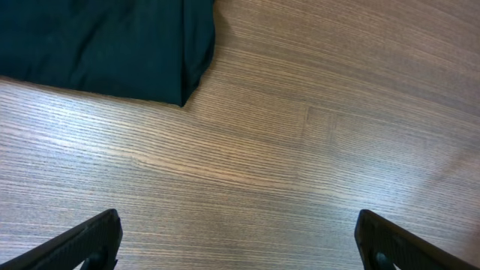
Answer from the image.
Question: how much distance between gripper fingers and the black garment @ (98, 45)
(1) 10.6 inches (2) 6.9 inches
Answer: 2

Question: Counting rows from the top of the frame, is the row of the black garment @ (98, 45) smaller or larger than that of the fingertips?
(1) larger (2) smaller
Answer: 2

